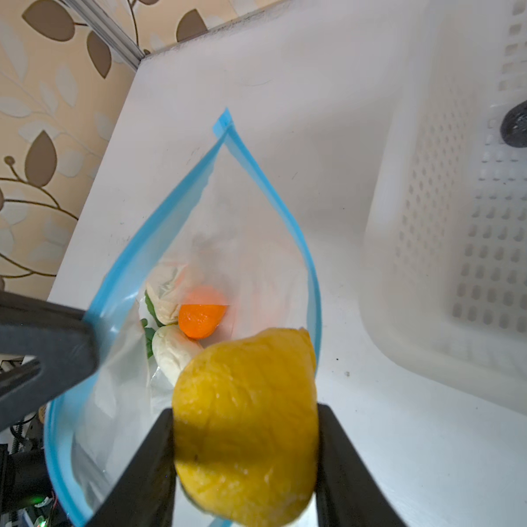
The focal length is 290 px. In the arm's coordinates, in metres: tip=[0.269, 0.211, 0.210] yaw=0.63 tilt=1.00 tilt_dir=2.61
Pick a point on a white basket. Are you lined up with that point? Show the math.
White basket: at (507, 297)
Where the gripper would land if lowered straight down: (241, 424)
Offset right in the image ≈ 0.114 m
Offset up in the image ≈ 0.069 m
Image right, in the arm's axes = (cos(yaw), sin(yaw)) = (cos(0.63), sin(0.63)) = (0.808, 0.589)
Image up, in the arm's axes = (-sin(yaw), cos(yaw)) = (-0.589, 0.808)
Move = offset right × image right + offset up × image up = 0.114 × (0.808, 0.589) + 0.069 × (-0.589, 0.808) = (0.051, 0.123) m
New position = tip + move = (0.269, 0.211) + (0.051, 0.123) = (0.320, 0.334) m
Distance to move = √(0.051² + 0.123²) = 0.133 m
Lined up (within 0.02 m)? 0.133 ≥ 0.02, so no
